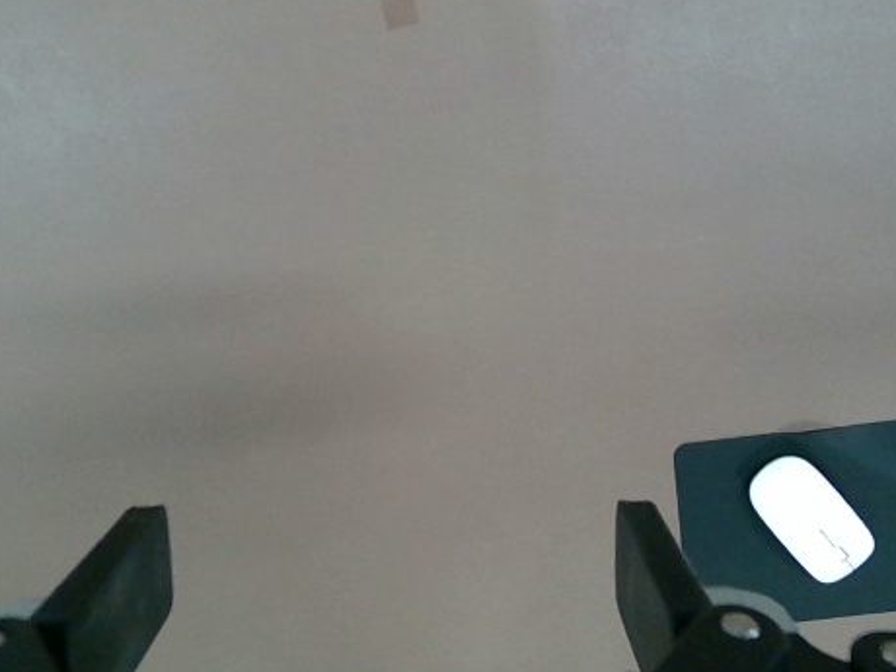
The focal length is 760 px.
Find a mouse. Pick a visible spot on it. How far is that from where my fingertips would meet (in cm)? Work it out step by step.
Where the fingertips would meet: pixel (397, 517), depth ≈ 16.4 cm
Mouse: pixel (811, 517), depth ≈ 56.7 cm
Forward = object depth − fingertip depth = 56.7 − 16.4 = 40.3 cm
Right of the fingertips ≈ 28.8 cm
Down from the fingertips ≈ 15.3 cm
Straight-line distance = √(forward² + right² + down²) = √(40.3² + 28.8² + 15.3²) = 51.8 cm
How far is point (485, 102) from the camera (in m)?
0.551
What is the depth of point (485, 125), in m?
0.553
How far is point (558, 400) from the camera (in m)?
0.580
